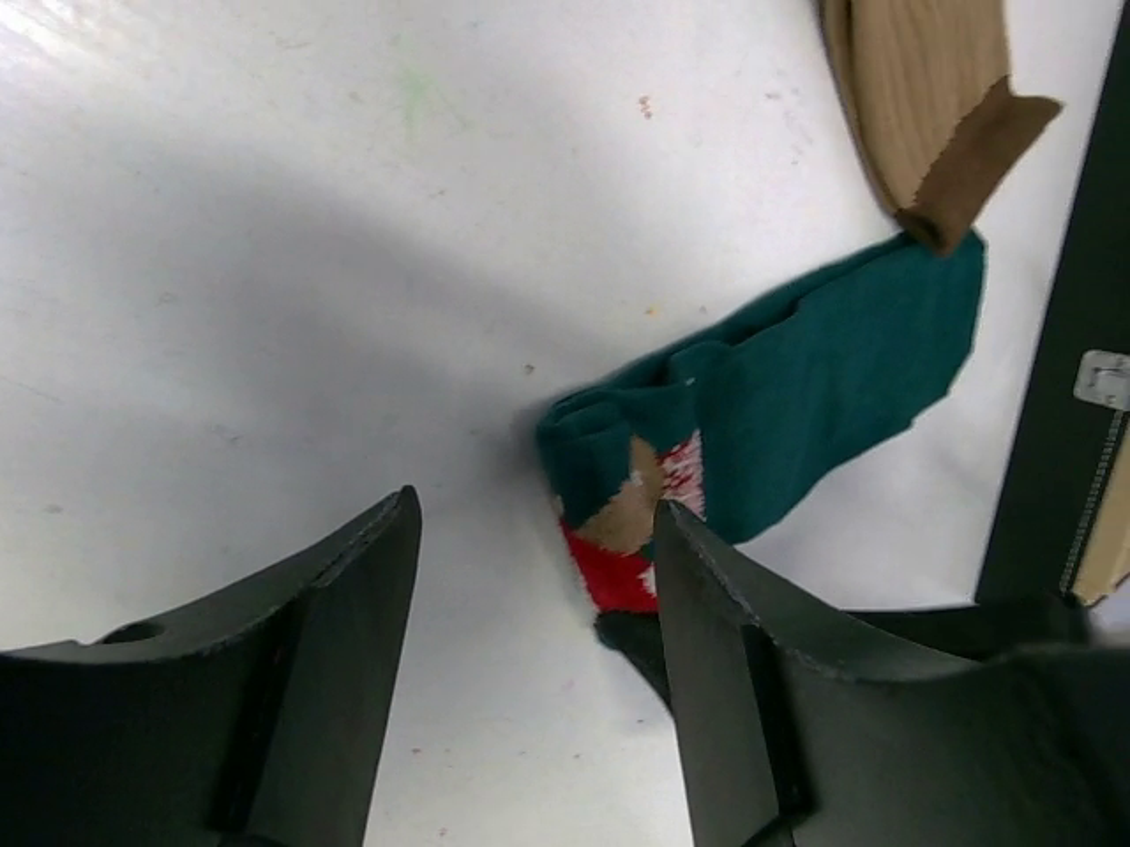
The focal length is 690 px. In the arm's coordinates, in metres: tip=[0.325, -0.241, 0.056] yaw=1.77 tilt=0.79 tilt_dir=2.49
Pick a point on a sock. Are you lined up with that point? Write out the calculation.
Sock: at (728, 422)
Spot straight below the gripper: (439, 442)
Error right in the picture ~ 0.091 m
Error up in the picture ~ -0.009 m (measured parallel to the ground, though from here the point appears above the landing spot)
Picture right, in the arm's axes = (cos(yaw), sin(yaw)) = (cos(1.77), sin(1.77)) = (-0.198, 0.980)
Picture up, in the arm's axes = (-sin(yaw), cos(yaw)) = (-0.980, -0.198)
Move = error right * picture right + error up * picture up = 0.091 * (-0.198, 0.980) + (-0.009) * (-0.980, -0.198) = (-0.009, 0.091) m
Goal = tip + move = (0.325, -0.241) + (-0.009, 0.091) = (0.316, -0.150) m
Length of the move = sqrt((-0.009)**2 + 0.091**2) = 0.091 m
Lined up (within 0.02 m)? 0.091 >= 0.02, so no
